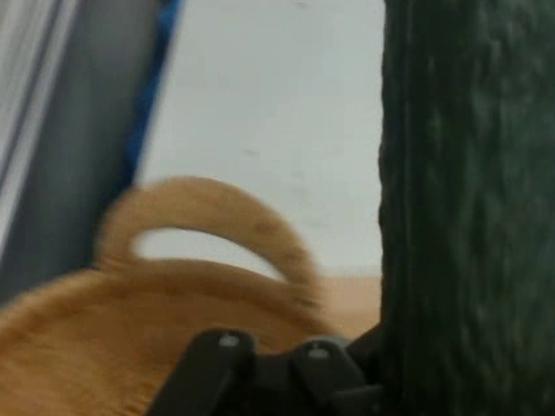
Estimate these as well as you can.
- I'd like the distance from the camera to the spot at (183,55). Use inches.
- 21.2 in
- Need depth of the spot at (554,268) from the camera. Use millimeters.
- 121 mm
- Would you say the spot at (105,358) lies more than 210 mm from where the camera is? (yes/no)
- Yes
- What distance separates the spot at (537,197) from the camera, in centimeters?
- 11.8 cm
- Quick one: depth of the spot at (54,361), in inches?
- 15.6 in
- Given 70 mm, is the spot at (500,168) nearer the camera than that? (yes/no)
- No
